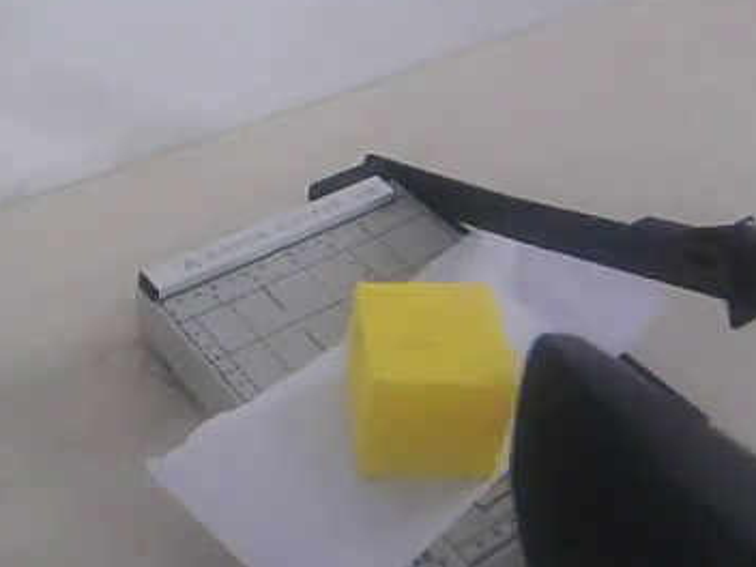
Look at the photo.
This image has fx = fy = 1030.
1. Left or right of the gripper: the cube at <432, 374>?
right
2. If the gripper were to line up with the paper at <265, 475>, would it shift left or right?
right
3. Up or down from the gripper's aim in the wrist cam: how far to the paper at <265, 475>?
down 8.6 in
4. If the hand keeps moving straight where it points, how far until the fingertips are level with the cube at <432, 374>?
10.5 in
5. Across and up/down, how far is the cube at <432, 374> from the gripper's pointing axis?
right 3.3 in, down 6.3 in
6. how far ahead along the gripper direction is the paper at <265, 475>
10.9 in
